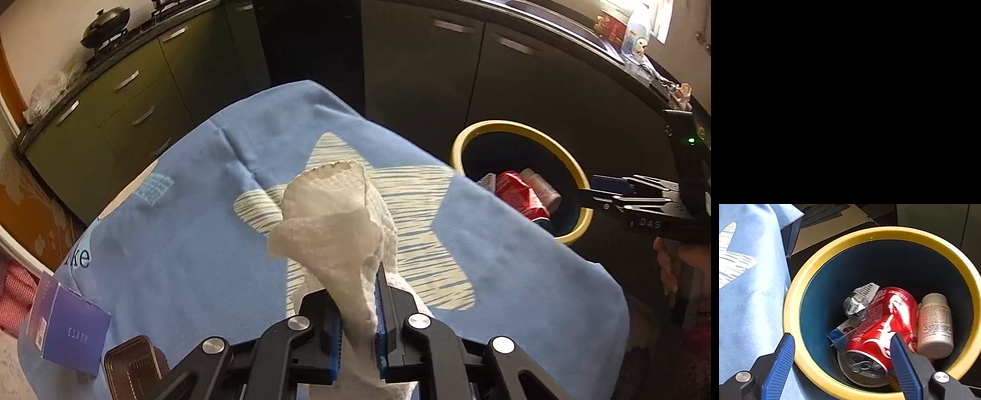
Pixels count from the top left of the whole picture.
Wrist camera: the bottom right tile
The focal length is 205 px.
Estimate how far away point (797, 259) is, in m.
1.317
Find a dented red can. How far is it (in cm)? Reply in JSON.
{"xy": [882, 325], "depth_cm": 22.1}
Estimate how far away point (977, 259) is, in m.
0.557
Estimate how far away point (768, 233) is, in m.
0.281
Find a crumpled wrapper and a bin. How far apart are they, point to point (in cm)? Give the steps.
Crumpled wrapper: at (859, 299), depth ≈ 29.2 cm
Bin: at (810, 368), depth ≈ 18.1 cm
Offset in the image plane ≈ 8.1 cm
Depth offset = 29.2 − 18.1 = 11.1 cm
Total distance = √(offset in the image plane² + depth offset²) = √(8.1² + 11.1²) = 13.7 cm
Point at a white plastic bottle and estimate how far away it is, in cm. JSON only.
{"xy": [935, 325], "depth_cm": 22.7}
